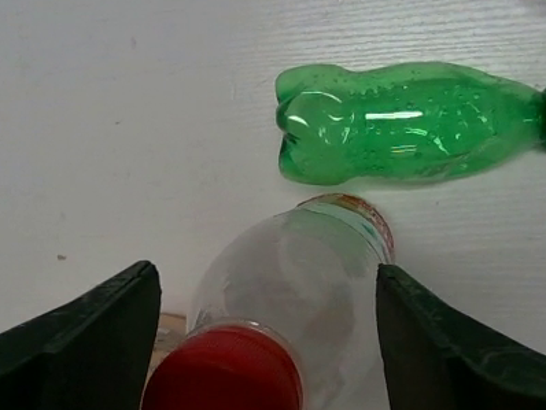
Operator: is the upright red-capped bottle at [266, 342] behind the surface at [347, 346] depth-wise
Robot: No.
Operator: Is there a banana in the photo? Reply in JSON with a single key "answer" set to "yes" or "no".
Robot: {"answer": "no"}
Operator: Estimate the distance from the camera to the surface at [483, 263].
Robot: 306 mm.
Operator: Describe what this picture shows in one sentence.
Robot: A clear bottle with a red cap sits between two black gripper fingers, with a green plastic bottle lying nearby on a whitish surface.
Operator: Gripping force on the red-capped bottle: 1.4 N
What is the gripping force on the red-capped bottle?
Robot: The gripping force on the red-capped bottle is 1.4 N.
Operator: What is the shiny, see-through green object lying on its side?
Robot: It is an empty-looking plastic bottle.
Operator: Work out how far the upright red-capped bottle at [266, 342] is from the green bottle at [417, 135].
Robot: 173 mm.
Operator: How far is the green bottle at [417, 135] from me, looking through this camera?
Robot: 257 mm.
